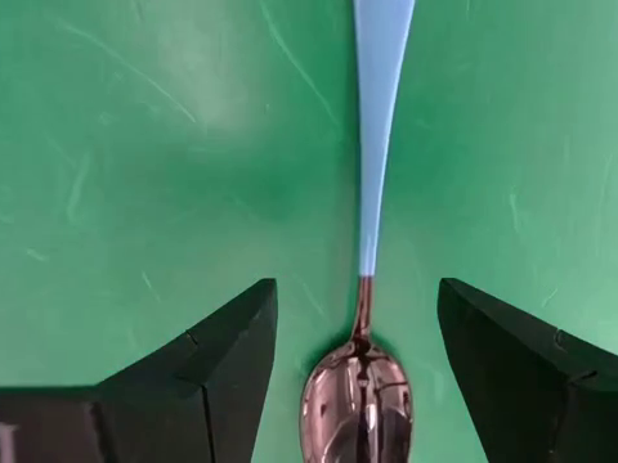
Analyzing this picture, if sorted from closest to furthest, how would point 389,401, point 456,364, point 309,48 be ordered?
point 456,364 < point 309,48 < point 389,401

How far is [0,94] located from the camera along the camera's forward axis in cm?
12.0

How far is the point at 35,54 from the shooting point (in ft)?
0.383

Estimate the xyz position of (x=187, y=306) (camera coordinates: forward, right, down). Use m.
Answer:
(0.146, -0.041, 0.026)

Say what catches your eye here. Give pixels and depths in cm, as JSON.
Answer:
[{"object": "dark-bowled spoon", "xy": [358, 385], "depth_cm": 13.7}]

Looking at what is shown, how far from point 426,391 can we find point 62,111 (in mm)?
157

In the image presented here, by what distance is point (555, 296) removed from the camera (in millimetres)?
149

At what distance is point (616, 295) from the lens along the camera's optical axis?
149 millimetres

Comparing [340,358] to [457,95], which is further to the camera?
[340,358]

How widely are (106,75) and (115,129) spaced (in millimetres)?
15

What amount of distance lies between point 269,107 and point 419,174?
0.050m

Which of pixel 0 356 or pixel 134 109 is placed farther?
pixel 0 356

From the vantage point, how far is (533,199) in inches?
5.33

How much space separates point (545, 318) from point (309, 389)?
9.1 centimetres

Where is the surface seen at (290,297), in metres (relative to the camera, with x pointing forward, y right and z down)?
(0.146, -0.006, 0.023)

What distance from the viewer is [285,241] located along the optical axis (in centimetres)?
13.8

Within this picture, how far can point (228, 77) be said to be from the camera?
12.0 cm

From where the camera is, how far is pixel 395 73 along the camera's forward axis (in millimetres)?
118
